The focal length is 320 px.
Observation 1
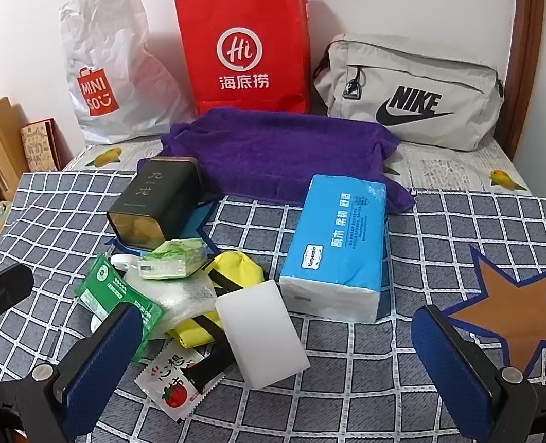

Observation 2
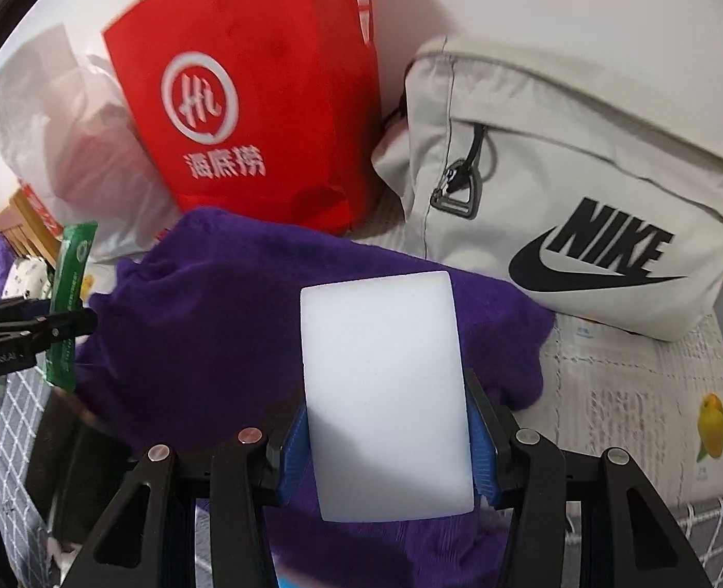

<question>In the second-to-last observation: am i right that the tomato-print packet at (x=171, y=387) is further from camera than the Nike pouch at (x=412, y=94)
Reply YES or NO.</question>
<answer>NO</answer>
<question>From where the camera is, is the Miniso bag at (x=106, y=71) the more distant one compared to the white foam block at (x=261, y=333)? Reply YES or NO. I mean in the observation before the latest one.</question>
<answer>YES</answer>
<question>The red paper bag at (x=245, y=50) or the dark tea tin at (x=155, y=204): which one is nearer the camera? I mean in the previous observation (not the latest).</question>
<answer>Of the red paper bag at (x=245, y=50) and the dark tea tin at (x=155, y=204), the shallower in depth is the dark tea tin.</answer>
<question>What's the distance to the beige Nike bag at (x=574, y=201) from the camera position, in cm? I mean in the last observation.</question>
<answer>Relative to the camera, the beige Nike bag at (x=574, y=201) sits at a depth of 15.7 cm.</answer>
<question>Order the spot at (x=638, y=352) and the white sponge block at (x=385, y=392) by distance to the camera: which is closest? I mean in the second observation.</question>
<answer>Of the spot at (x=638, y=352) and the white sponge block at (x=385, y=392), the lower depth value goes to the white sponge block at (x=385, y=392).</answer>
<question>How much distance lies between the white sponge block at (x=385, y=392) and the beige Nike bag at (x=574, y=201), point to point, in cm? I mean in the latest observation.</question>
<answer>A string stretched from the white sponge block at (x=385, y=392) to the beige Nike bag at (x=574, y=201) would measure 16.3 cm.</answer>
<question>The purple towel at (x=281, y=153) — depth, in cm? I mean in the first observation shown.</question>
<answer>Relative to the camera, the purple towel at (x=281, y=153) sits at a depth of 50.8 cm.</answer>
